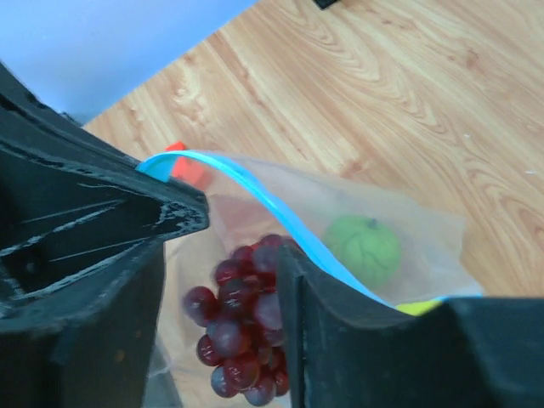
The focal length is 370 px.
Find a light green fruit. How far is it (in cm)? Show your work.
Position in the image: (361, 241)
Edge pixels: (338, 218), (393, 273)
Apparent size = sqrt((393 - 338)^2 + (273 - 218)^2) = 78 px
True size: about 7.5 cm
Distance from the camera = focal length * true size / apparent size = 370 * 7.5 / 78 = 35.6 cm
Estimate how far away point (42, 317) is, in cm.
7.2
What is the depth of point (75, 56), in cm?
54.8
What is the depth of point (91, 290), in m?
0.092
